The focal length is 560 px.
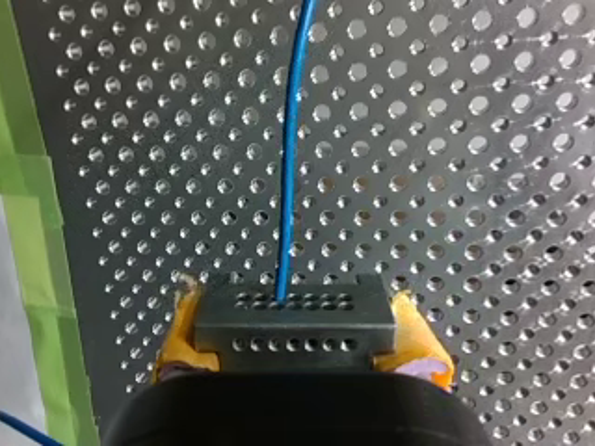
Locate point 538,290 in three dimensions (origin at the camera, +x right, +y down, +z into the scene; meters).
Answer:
(0.133, 0.038, 0.313)

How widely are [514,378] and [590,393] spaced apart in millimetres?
42

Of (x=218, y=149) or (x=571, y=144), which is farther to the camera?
(x=218, y=149)

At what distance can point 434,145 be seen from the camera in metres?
0.30

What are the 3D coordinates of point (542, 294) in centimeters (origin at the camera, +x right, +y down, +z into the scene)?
(13.5, 4.0, 31.4)

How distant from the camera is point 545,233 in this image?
11.88 inches

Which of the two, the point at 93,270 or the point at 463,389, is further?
the point at 93,270

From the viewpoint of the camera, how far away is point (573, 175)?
0.948 feet

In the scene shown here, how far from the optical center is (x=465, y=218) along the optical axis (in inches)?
12.10

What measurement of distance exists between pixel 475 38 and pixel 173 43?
156 mm

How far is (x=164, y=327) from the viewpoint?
0.37 metres

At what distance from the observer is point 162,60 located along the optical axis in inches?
12.22

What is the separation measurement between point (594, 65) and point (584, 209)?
71 millimetres

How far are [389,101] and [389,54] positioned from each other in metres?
0.02

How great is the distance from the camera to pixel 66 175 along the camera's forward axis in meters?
0.35

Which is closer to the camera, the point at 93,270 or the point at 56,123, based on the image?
the point at 56,123

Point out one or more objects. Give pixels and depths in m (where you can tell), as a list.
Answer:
- dark connector [296, 311]: 0.128 m
- blue cable [290, 168]

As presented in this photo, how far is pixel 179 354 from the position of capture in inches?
4.90
